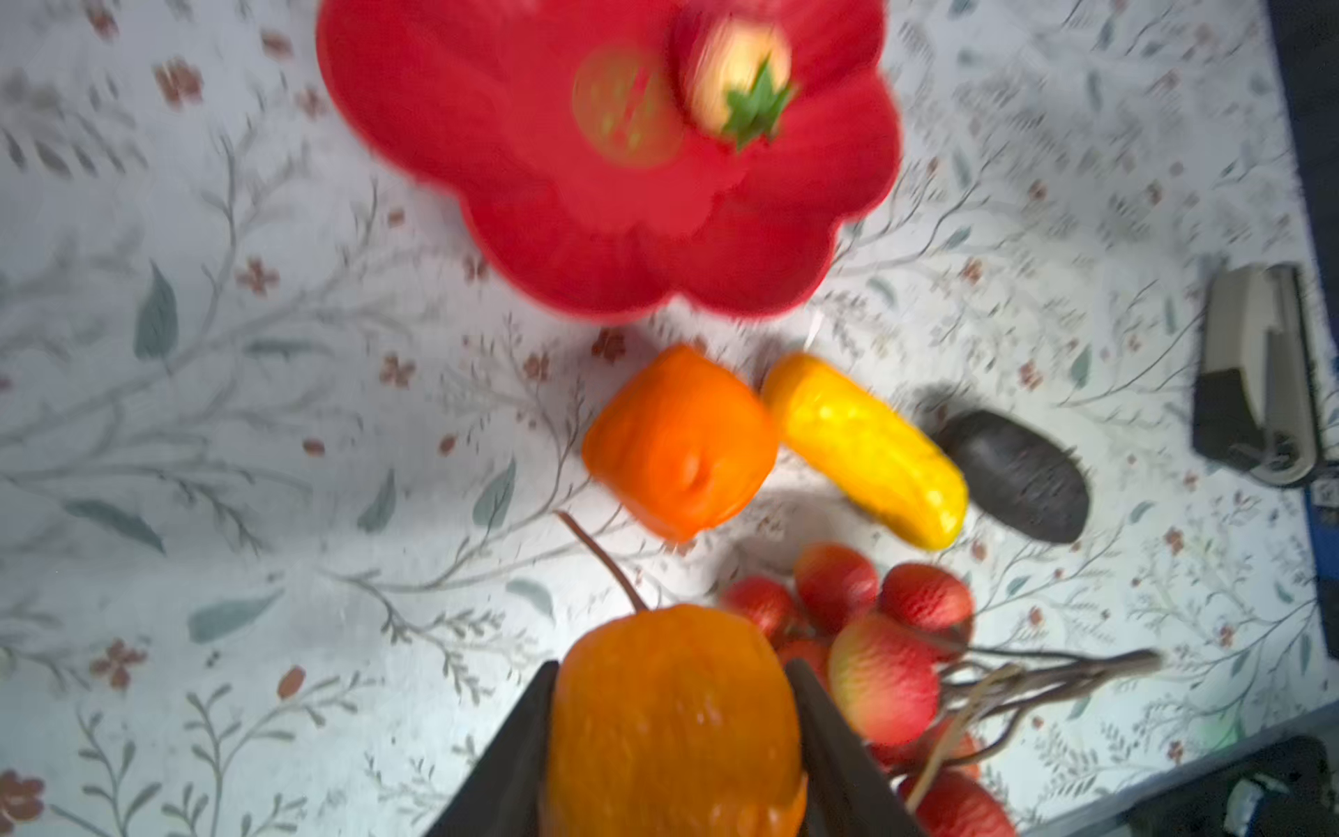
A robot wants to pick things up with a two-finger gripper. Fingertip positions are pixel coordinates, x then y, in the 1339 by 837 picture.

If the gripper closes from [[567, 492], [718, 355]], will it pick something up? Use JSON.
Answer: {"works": true}

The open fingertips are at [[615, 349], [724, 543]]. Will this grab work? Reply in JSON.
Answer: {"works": true}

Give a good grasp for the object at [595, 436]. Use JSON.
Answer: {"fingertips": [[599, 372], [746, 521]]}

